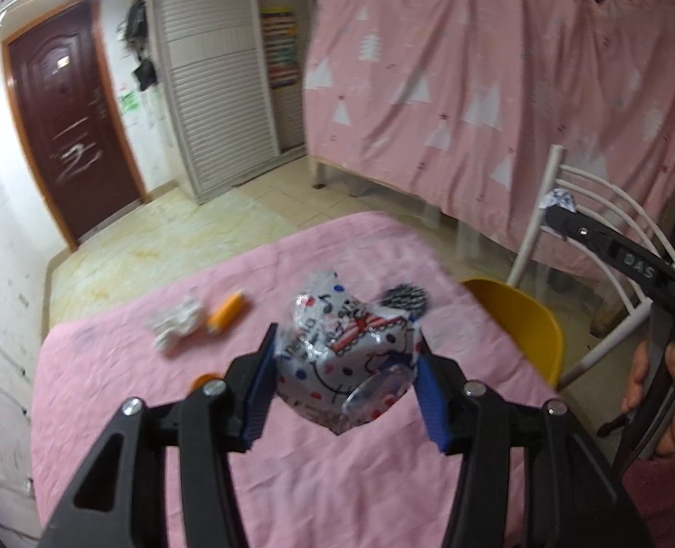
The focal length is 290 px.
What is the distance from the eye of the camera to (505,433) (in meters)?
0.055

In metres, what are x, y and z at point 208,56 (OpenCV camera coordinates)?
(-0.861, -1.410, 1.370)

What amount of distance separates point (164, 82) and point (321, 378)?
78.81 inches

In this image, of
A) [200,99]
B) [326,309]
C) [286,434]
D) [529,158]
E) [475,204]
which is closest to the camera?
[326,309]

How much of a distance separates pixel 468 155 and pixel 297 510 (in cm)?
132.0

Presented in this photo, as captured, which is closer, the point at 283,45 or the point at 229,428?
the point at 229,428

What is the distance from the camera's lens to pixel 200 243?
1643 millimetres

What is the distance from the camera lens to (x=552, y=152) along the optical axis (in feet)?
1.374

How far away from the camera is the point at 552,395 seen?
0.667 ft

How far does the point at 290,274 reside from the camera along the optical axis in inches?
13.29

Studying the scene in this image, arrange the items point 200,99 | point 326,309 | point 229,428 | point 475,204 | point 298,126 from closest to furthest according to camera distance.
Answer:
point 229,428 < point 326,309 < point 475,204 < point 200,99 < point 298,126

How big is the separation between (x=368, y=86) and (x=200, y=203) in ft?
4.737

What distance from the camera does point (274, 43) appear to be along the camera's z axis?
1.650 m

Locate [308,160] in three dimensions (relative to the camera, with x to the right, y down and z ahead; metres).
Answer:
(-0.250, -0.958, 2.321)

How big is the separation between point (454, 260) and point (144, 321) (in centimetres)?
136.6

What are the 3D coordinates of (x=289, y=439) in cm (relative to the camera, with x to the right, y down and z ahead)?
(-3.9, 13.4, 20.6)

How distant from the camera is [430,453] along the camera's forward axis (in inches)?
7.32

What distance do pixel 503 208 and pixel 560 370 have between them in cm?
93.8

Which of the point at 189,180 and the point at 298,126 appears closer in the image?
the point at 189,180

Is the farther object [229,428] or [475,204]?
[475,204]

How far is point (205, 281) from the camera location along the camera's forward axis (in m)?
0.334

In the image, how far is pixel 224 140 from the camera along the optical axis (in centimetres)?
183.4

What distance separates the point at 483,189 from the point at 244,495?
129.4 centimetres
